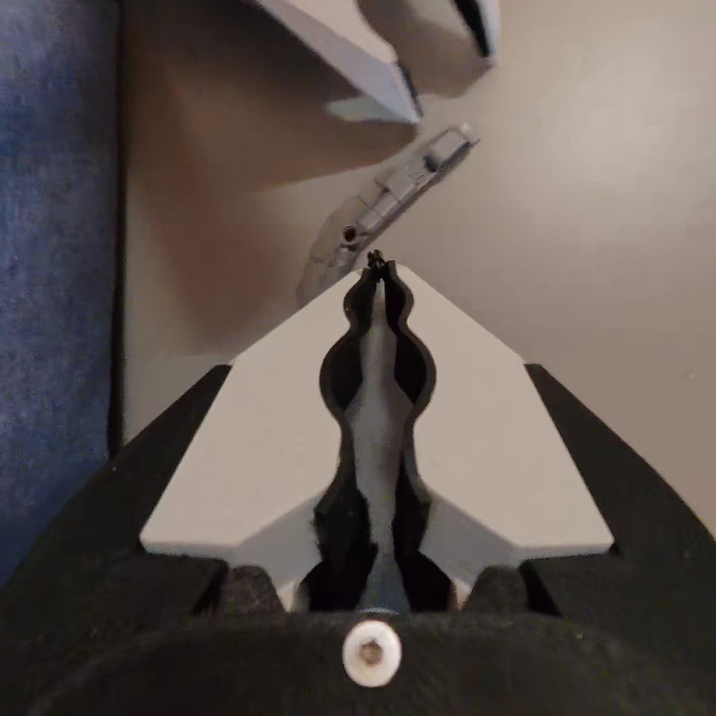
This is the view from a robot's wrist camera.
[request] Say which is nearer to the lens: the surface at [546, 550] or the surface at [626, 125].
[reply] The surface at [546, 550].
[request] Q: distance between the surface at [220, 281] and the surface at [546, 550]?
[reply] ~151 mm.
[request] How far from the camera would you say the surface at [257, 166] is?
[reply] ~183 mm.
[request] I want to know how far the surface at [130, 246] is from the camera.
[reply] ~195 mm.
[request] Guess how far the surface at [206, 116] is from the lens.
[reply] ~191 mm.
